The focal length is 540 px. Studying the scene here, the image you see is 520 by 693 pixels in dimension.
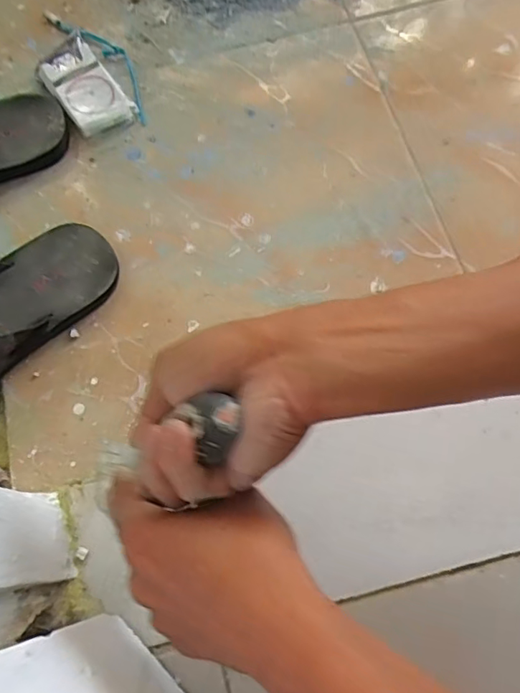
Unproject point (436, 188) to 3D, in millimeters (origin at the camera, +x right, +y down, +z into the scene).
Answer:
(160, -143, 490)

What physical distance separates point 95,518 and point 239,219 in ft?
0.91

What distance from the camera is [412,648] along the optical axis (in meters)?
0.35

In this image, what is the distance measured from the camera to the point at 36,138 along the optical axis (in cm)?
51.9

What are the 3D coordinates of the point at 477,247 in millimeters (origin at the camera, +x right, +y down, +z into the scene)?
(189, -86, 470)

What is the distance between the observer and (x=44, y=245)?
0.47 m

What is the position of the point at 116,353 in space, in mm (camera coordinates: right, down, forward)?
(-120, 6, 452)

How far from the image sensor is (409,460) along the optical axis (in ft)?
1.28

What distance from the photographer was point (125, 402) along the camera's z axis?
43.8 cm

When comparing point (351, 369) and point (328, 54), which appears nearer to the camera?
point (351, 369)

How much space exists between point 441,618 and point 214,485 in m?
0.20

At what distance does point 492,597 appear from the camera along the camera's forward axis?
36.0 centimetres

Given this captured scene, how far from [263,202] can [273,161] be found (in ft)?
0.14

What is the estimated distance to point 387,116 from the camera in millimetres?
522

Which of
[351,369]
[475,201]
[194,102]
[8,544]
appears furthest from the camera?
[194,102]

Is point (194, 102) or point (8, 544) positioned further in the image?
point (194, 102)

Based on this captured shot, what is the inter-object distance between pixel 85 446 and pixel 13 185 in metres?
0.27

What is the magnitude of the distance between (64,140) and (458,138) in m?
0.38

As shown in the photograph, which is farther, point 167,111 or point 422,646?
point 167,111

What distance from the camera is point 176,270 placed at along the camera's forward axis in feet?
1.57

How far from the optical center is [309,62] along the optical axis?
0.54m

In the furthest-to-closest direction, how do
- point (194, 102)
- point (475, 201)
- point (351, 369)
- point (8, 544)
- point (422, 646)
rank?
point (194, 102), point (475, 201), point (422, 646), point (8, 544), point (351, 369)

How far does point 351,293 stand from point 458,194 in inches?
5.41
